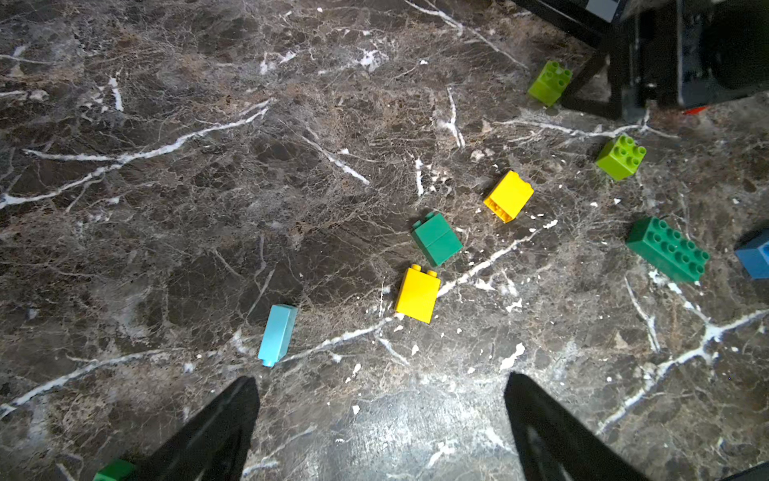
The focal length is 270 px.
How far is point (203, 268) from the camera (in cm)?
24.8
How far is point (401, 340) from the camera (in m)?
0.25
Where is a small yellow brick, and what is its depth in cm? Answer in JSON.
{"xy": [508, 197], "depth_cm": 27.1}
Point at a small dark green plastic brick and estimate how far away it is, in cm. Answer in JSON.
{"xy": [658, 243], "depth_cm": 26.8}
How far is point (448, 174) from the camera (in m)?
0.29
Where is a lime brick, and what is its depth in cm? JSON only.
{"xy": [621, 157], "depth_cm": 28.7}
